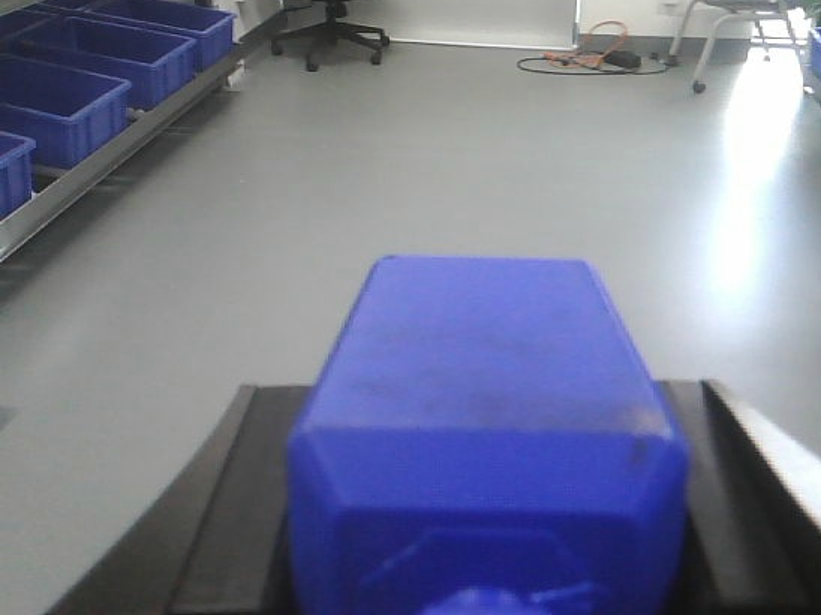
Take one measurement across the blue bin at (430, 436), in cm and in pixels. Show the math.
True span ~ 3.9 cm
Endpoints: (291, 436), (680, 436)
Span in the image = 680 - 291 = 389 px
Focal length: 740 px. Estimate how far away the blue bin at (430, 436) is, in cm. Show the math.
Depth = focal length * true span / span in the image = 740 * 3.9 / 389 = 7.4 cm
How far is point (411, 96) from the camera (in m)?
3.45
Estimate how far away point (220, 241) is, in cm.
219.6
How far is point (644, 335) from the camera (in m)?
1.82
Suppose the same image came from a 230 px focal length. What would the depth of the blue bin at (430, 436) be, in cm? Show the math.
Depth = focal length * true span / span in the image = 230 * 3.9 / 389 = 2.3 cm
